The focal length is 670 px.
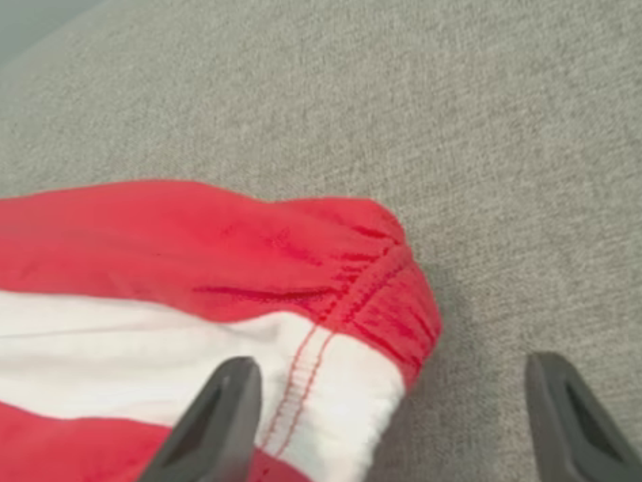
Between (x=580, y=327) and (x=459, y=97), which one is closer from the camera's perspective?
(x=580, y=327)

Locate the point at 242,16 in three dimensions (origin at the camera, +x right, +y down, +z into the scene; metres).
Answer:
(-0.027, -0.078, 0.248)

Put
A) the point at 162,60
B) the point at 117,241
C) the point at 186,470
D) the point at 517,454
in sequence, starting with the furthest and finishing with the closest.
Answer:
the point at 162,60
the point at 117,241
the point at 517,454
the point at 186,470

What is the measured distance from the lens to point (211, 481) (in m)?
0.080

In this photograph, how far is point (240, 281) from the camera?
13.9cm

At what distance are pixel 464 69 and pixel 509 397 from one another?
0.286 feet

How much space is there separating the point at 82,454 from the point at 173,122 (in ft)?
0.421

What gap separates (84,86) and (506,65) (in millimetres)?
190

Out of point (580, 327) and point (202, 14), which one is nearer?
point (580, 327)

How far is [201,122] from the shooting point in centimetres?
22.6

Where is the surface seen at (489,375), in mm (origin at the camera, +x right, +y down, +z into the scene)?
(34, 27, 130)

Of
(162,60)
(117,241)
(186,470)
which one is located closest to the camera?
(186,470)

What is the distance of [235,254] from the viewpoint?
0.483 feet

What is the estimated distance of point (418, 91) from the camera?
7.04 inches

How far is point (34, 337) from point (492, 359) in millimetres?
104

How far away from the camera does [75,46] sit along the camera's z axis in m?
0.321

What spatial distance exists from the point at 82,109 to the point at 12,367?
5.88 inches

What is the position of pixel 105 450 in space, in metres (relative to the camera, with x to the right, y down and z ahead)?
(-0.045, 0.043, 0.137)

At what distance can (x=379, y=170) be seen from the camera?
0.172 metres

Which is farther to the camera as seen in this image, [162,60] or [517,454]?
[162,60]

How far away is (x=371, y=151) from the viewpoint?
0.582 ft

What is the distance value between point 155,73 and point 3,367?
13.7cm

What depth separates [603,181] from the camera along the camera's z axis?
0.450 feet
